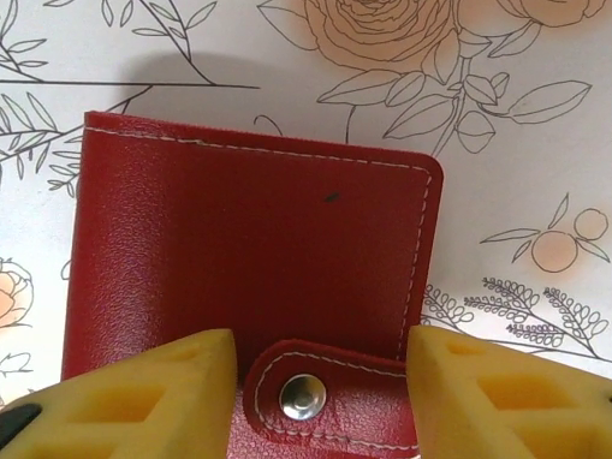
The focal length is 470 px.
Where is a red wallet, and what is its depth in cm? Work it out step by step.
Location: (253, 243)
Edges: (70, 276), (421, 311)
Size in the image = √((421 - 70)² + (311 - 276)²) = 353 px
Real size ≈ 7.1 cm
Depth = focal length · real size / size in the image = 470 · 7.1 / 353 = 9.5 cm
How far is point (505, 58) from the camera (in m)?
0.11
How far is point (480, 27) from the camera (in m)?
0.11
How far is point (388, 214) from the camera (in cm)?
9.4
